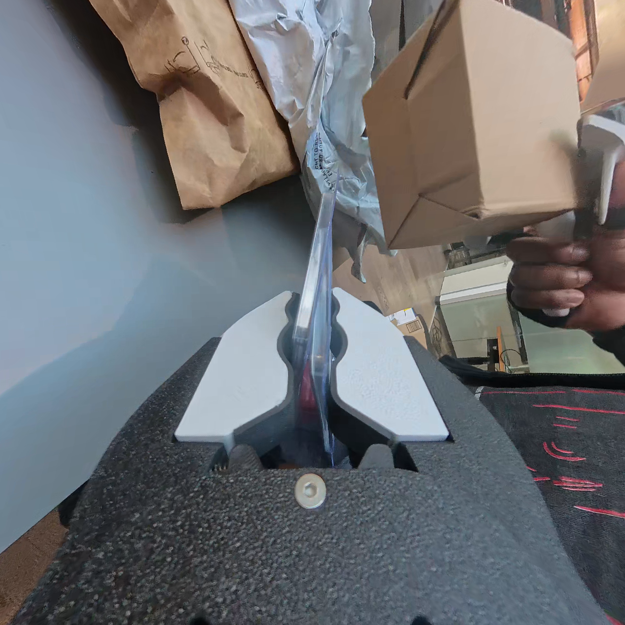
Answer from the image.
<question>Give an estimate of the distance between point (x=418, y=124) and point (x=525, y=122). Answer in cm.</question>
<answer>6.4 cm</answer>
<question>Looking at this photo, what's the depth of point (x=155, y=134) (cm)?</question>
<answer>25.3 cm</answer>
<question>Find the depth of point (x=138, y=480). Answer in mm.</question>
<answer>55 mm</answer>
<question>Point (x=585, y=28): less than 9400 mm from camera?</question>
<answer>yes</answer>
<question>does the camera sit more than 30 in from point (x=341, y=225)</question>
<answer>no</answer>
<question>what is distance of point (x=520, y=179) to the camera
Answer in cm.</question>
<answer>16.4 cm</answer>
